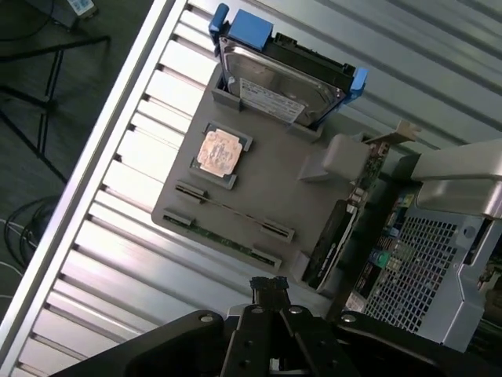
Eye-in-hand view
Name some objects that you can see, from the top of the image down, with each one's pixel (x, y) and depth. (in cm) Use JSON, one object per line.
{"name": "hard drive", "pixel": [280, 78], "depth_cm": 23.4}
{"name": "gray plastic block", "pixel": [227, 99], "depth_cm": 33.5}
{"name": "black metal stand", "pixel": [48, 104], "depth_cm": 117.1}
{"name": "gray plastic block", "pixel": [296, 129], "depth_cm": 33.8}
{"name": "gray plastic block", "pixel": [246, 140], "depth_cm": 35.4}
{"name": "CPU processor", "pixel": [219, 153], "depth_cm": 35.1}
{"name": "gray plastic block", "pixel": [345, 158], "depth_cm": 23.0}
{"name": "gray plastic block", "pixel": [227, 183], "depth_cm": 35.4}
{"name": "gray plastic block", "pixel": [187, 192], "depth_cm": 34.5}
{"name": "gray plastic block", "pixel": [268, 215], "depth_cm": 36.4}
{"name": "gray plastic block", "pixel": [187, 221], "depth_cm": 34.1}
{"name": "gray plastic block", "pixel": [272, 228], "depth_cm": 35.3}
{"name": "gray plastic block", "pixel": [300, 265], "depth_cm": 34.7}

